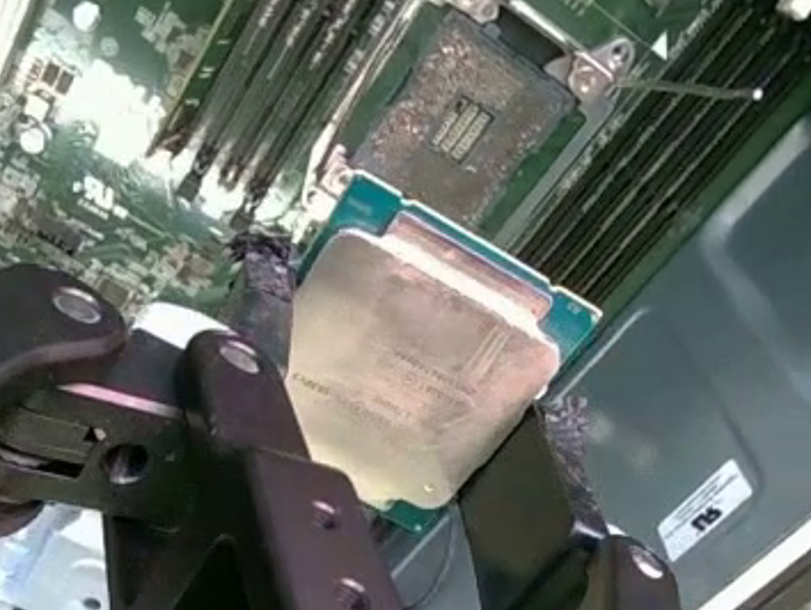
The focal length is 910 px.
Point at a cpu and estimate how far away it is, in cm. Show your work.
Location: (415, 368)
Edges: (295, 288), (514, 427)
Apparent size = √((514 - 295)² + (427 - 288)²) = 259 px
Physical size ≈ 4.2 cm
Depth = focal length · physical size / apparent size = 910 · 4.2 / 259 = 14.8 cm
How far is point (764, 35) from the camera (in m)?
0.280
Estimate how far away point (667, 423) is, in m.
0.286
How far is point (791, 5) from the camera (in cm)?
26.1
